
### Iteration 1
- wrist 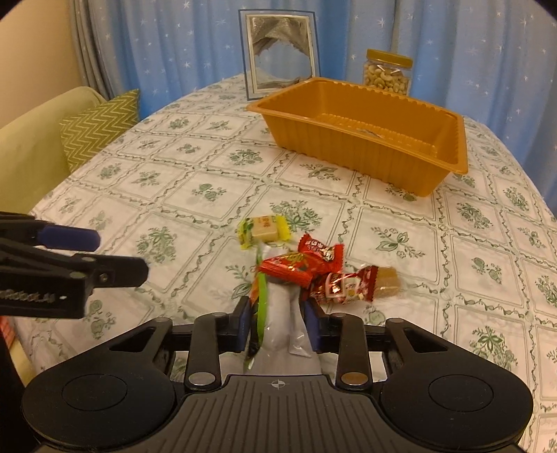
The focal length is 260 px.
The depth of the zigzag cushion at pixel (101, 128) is 76.9 centimeters.

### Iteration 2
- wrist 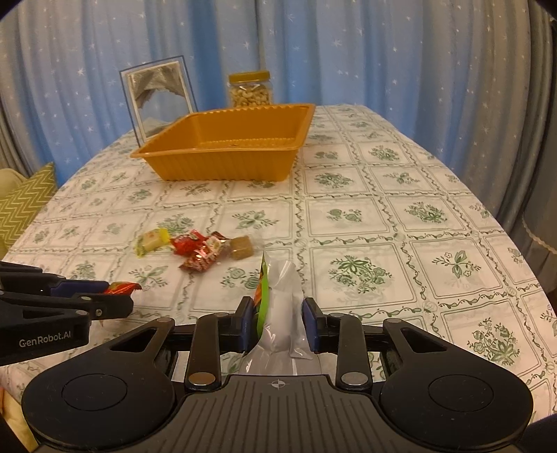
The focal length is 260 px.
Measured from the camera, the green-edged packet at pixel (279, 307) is 12.9 centimeters away.
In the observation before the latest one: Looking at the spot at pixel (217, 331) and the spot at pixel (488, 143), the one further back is the spot at pixel (488, 143).
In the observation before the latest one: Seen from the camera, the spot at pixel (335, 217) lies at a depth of 24.6 centimeters.
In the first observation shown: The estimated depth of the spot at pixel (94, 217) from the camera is 25.8 centimeters.
